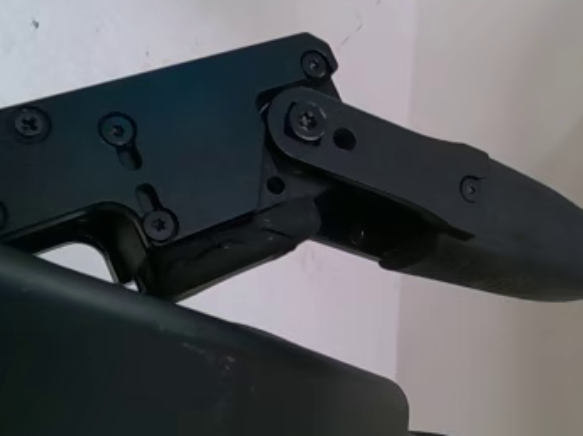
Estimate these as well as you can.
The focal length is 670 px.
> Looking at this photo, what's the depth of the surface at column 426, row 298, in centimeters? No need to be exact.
66 centimeters
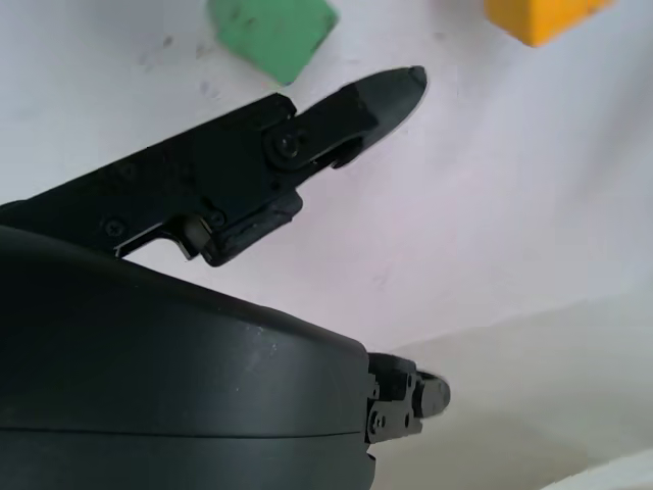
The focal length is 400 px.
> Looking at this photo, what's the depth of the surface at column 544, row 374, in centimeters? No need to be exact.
71 centimeters
